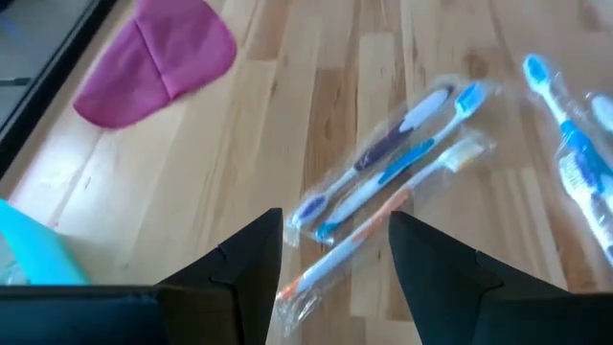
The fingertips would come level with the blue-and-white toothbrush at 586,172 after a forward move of 10.2 cm.
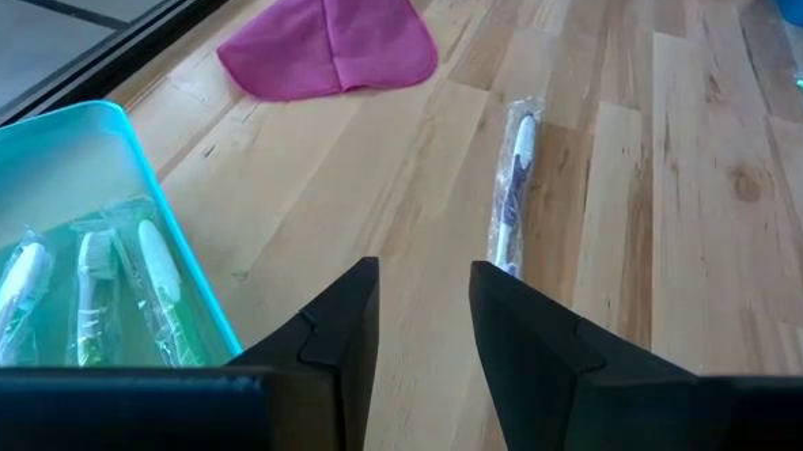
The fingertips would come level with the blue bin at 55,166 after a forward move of 14.6 cm.
